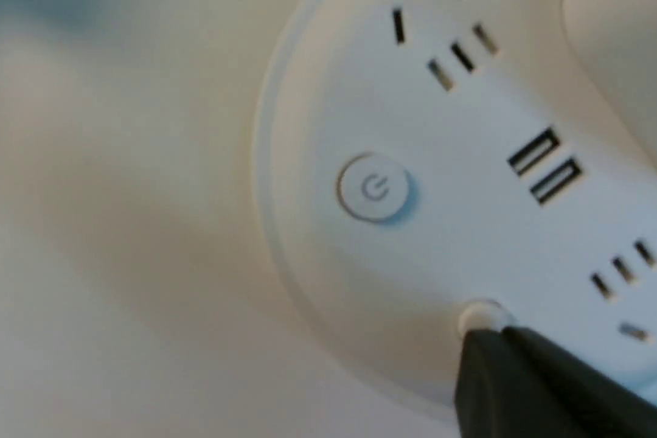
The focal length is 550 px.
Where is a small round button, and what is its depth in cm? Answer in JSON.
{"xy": [480, 315], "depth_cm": 13.6}
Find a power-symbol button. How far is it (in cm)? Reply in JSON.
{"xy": [375, 187], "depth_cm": 13.4}
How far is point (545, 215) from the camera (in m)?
0.136
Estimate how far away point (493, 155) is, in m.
0.134
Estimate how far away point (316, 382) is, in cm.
16.2
